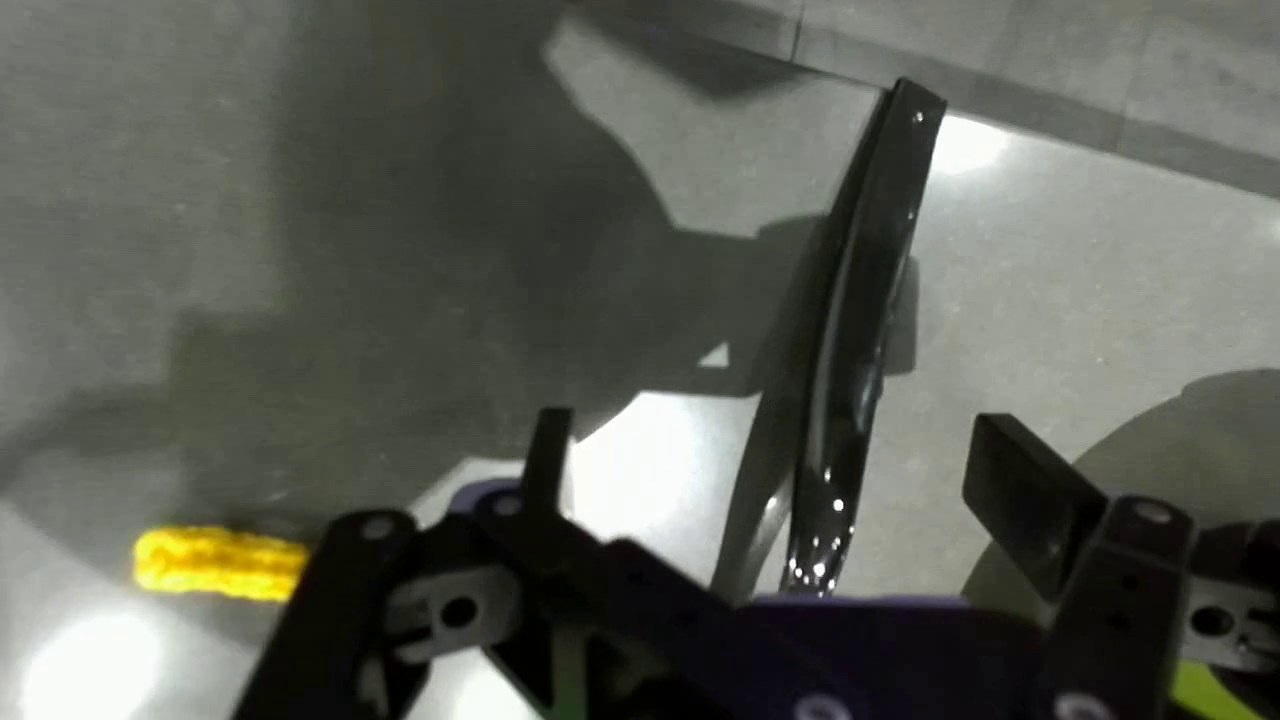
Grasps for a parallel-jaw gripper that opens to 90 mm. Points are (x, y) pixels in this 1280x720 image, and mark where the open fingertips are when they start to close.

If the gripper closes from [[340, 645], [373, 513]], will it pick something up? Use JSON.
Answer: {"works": false, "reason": "misses"}

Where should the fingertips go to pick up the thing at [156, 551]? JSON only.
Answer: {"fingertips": [[202, 625], [236, 487]]}

